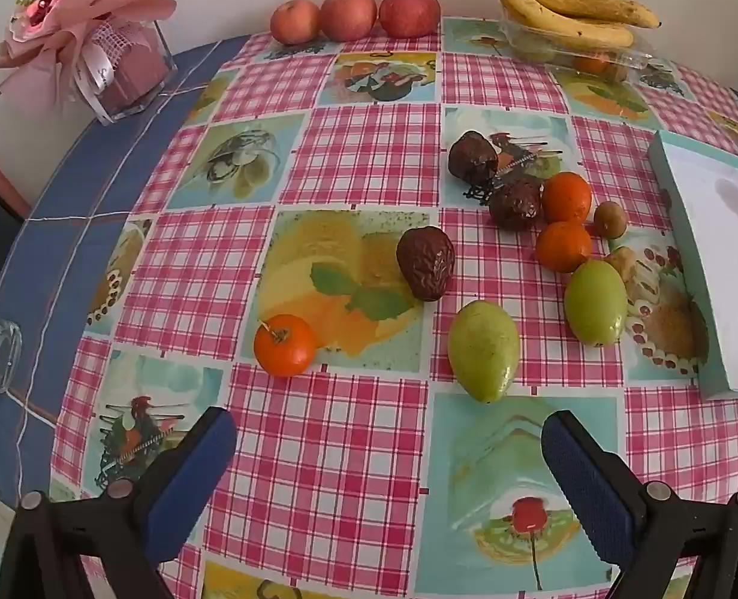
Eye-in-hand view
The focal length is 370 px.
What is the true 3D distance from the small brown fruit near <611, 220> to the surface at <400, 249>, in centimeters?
That's roughly 15 centimeters.
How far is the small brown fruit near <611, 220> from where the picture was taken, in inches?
The depth is 8 inches.
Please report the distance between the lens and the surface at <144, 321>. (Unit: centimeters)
Somewhere near 24 centimeters.
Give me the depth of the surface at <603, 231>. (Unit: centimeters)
Depth: 21 centimeters.
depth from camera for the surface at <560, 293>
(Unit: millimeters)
Around 210 millimeters.
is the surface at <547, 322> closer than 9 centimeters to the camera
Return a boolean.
False
